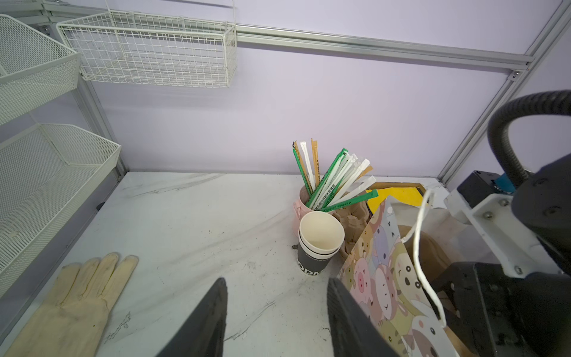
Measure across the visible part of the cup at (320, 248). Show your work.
Actual span ≈ 12.0 cm
Endpoints: (320, 272), (321, 212)
Span in pixels = √((321 − 320)² + (272 − 212)²) = 60 px
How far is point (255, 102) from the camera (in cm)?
58.3
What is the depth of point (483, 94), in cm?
61.5
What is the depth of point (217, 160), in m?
0.697
